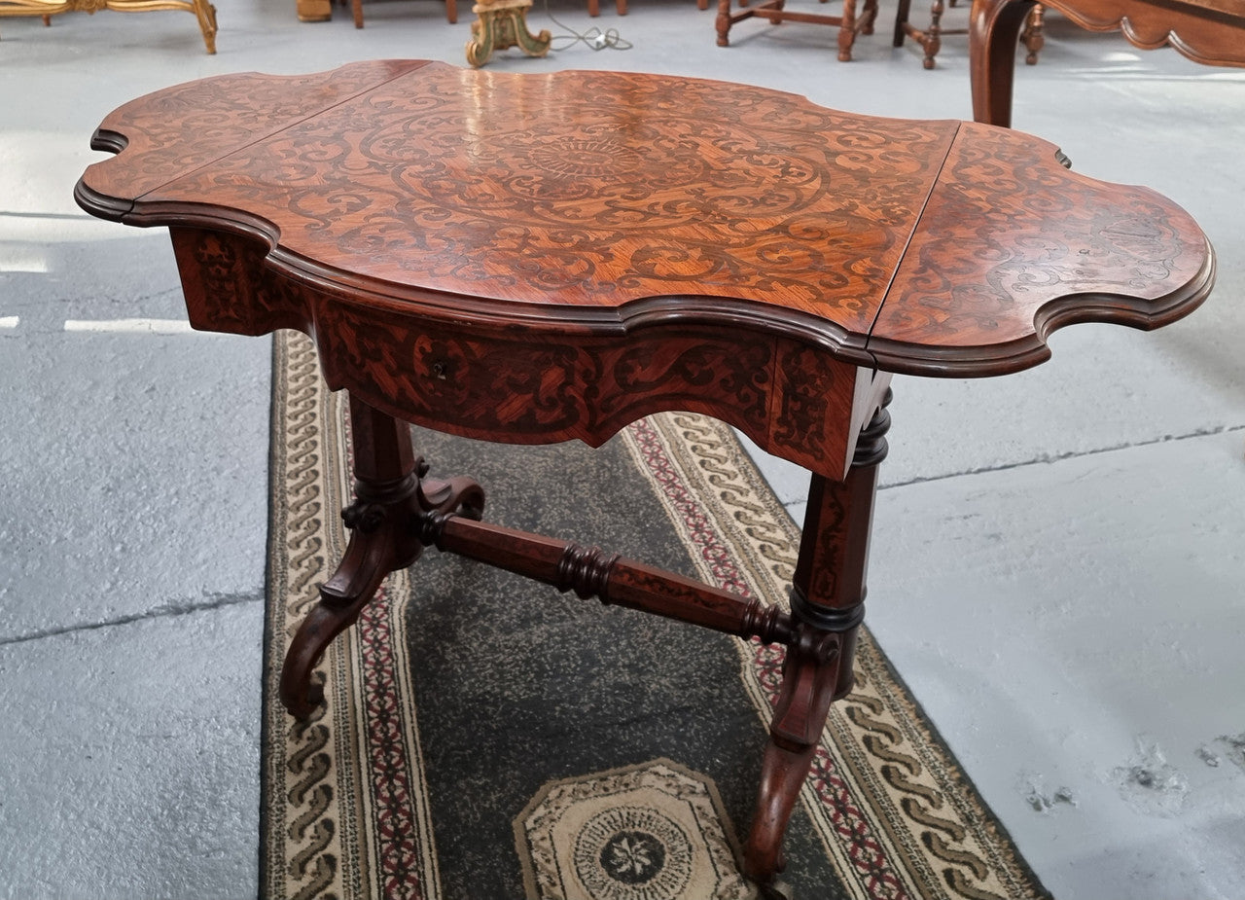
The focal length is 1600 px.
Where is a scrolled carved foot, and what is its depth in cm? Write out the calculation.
Pixel: (368, 566)
Edge pixels: (280, 696), (427, 467)
Apparent size = sqrt((427 - 280)^2 + (696 - 467)^2) = 272 px
Physical size ≈ 33.1 cm
Distance from the camera = focal length * physical size / apparent size = 1600 * 33.1 / 272 = 194.7 cm
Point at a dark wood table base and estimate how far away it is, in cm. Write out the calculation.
Pixel: (619, 580)
Edge pixels: (350, 530), (853, 645)
Apparent size = sqrt((853 - 350)^2 + (645 - 530)^2) = 516 px
Physical size ≈ 58.7 cm
Distance from the camera = focal length * physical size / apparent size = 1600 * 58.7 / 516 = 182.0 cm
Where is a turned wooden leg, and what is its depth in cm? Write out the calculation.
Pixel: (816, 641)
Edge pixels: (760, 881), (887, 395)
Apparent size = sqrt((887 - 760)^2 + (881 - 395)^2) = 502 px
Physical size ≈ 54.0 cm
Distance from the camera = focal length * physical size / apparent size = 1600 * 54.0 / 502 = 172.1 cm
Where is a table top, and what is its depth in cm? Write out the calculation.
Pixel: (658, 209)
Edge pixels: (101, 148), (1208, 270)
Apparent size = sqrt((1208 - 101)^2 + (270 - 148)^2) = 1114 px
Physical size ≈ 109.1 cm
Distance from the camera = focal length * physical size / apparent size = 1600 * 109.1 / 1114 = 156.7 cm
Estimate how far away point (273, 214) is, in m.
1.54
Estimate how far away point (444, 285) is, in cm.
142.3
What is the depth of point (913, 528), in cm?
220.5
